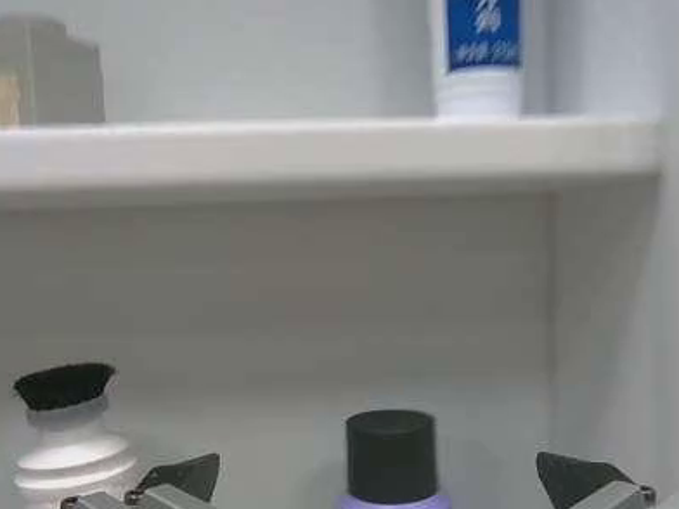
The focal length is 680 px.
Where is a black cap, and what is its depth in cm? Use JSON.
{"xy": [394, 464], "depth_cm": 23.9}
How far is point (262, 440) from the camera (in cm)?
29.8
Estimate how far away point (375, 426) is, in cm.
25.0
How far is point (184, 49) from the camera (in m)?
0.278
